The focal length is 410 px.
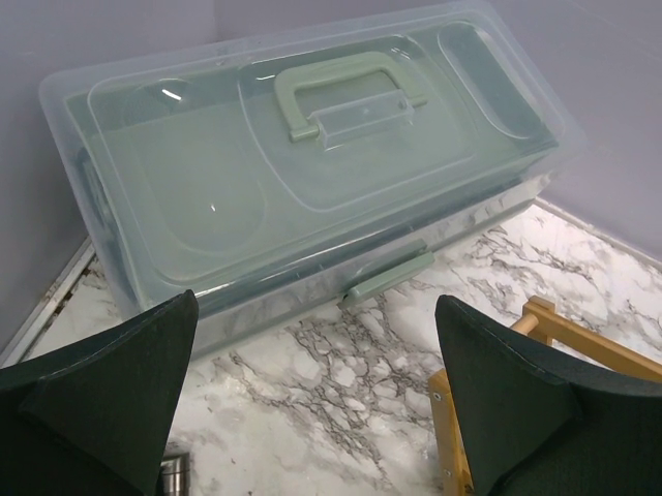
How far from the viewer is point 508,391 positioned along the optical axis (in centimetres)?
8.7

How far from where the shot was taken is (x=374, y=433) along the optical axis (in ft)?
1.417

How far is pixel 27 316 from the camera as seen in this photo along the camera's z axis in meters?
0.389

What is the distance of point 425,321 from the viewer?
19.34 inches

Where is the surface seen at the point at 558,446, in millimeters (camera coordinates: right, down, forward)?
(38, 33, 68)

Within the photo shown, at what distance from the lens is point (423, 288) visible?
0.507m

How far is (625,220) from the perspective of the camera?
590 millimetres

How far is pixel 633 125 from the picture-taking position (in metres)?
0.470

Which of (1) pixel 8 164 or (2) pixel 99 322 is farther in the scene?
(2) pixel 99 322

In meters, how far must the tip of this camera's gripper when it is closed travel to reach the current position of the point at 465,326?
0.056

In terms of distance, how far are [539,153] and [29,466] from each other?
0.375 meters

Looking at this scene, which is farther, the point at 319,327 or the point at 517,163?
the point at 319,327

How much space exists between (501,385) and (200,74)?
0.275 m

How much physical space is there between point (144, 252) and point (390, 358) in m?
0.317

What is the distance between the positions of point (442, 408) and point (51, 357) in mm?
270

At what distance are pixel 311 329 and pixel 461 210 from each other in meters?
0.221

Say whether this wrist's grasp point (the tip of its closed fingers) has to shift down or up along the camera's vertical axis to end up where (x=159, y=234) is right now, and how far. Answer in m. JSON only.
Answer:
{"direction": "up", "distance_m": 0.030}

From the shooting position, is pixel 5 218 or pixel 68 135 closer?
pixel 68 135

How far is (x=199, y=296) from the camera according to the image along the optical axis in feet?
0.746

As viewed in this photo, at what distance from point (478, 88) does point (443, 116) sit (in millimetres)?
51

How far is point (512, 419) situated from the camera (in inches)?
3.38

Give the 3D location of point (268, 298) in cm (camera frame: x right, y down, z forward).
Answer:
(-4.2, 2.9, 26.1)

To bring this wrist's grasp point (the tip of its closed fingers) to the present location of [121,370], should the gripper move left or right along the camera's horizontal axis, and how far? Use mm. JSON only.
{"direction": "left", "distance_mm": 45}

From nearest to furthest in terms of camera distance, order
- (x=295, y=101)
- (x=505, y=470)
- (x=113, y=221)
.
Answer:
1. (x=505, y=470)
2. (x=113, y=221)
3. (x=295, y=101)

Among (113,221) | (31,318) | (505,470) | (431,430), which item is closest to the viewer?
(505,470)

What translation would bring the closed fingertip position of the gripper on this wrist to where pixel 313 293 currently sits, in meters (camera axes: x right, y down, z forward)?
(-0.009, 0.013, 0.166)

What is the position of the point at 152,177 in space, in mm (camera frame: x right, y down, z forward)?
(-110, -46, 244)
